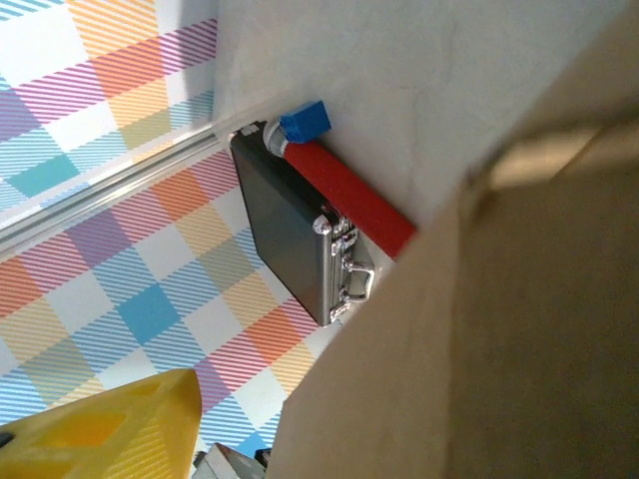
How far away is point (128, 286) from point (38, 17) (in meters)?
0.49

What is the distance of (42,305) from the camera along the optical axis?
70.2 centimetres

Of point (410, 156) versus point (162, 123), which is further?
point (162, 123)

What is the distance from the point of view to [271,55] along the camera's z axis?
0.45 m

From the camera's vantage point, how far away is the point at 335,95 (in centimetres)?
38.8

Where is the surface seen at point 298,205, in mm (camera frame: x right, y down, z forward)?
(-19, -41, 455)

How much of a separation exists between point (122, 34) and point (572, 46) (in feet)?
1.51

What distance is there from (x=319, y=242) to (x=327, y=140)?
11.9 centimetres

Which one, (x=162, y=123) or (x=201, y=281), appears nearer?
(x=162, y=123)

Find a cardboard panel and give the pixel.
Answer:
(499, 329)

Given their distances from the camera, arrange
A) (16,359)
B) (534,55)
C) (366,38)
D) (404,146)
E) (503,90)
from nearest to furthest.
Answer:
1. (534,55)
2. (503,90)
3. (366,38)
4. (404,146)
5. (16,359)

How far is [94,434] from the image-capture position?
73 mm

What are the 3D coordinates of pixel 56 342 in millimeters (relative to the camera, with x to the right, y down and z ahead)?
(-464, 183, 698)

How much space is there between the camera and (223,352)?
2.535 feet

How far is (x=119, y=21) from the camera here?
17.05 inches

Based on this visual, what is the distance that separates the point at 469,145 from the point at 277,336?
24.23 inches

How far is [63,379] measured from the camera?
69.0 centimetres

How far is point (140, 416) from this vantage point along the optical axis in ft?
0.23
